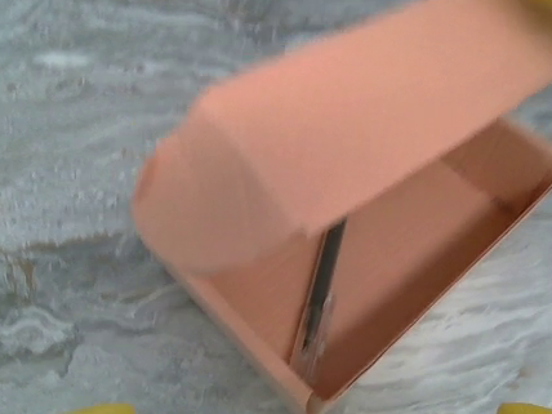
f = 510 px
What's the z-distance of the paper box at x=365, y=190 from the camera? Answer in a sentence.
The depth of the paper box at x=365, y=190 is 10.8 cm.
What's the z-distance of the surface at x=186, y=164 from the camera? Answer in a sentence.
The depth of the surface at x=186, y=164 is 11.0 cm.
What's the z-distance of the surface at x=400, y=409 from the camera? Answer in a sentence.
The depth of the surface at x=400, y=409 is 19.3 cm.
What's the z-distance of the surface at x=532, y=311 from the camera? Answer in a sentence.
The depth of the surface at x=532, y=311 is 21.7 cm.
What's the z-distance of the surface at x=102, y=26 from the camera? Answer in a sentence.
The depth of the surface at x=102, y=26 is 34.2 cm.
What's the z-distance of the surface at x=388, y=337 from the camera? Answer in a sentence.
The depth of the surface at x=388, y=337 is 21.0 cm.
